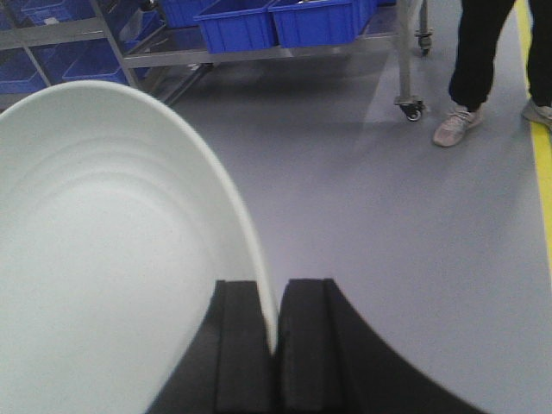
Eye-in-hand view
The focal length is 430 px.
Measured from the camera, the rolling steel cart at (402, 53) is 174 cm away.
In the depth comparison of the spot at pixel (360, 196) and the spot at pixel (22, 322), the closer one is the spot at pixel (22, 322).
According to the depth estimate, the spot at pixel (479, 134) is 171 cm from the camera.
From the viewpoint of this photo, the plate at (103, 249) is 19 cm away.
